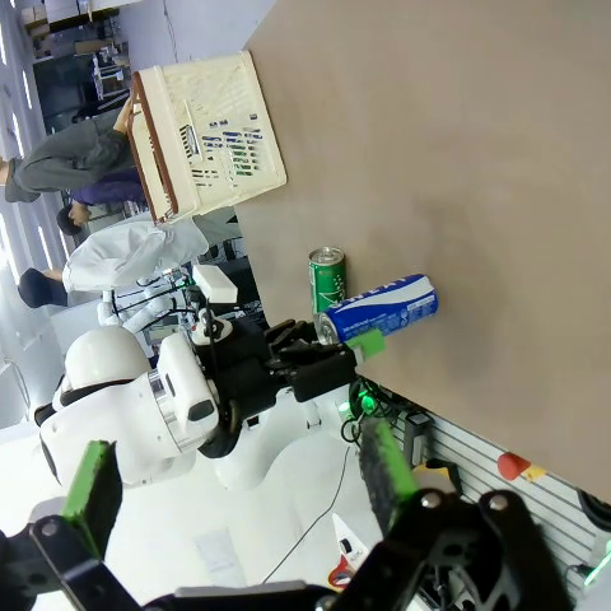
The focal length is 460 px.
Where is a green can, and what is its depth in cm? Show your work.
Location: (326, 261)
Edge pixels: (309, 280), (345, 280)
Span in pixels = 345 - 309 = 36 px
Actual span ≈ 5.3 cm
Depth = focal length × actual span / span in pixels = 460 × 5.3 / 36 = 67.7 cm
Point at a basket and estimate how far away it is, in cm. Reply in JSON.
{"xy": [199, 127], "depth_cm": 70.7}
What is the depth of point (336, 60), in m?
0.495
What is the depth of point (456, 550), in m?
0.089
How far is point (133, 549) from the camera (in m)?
1.204
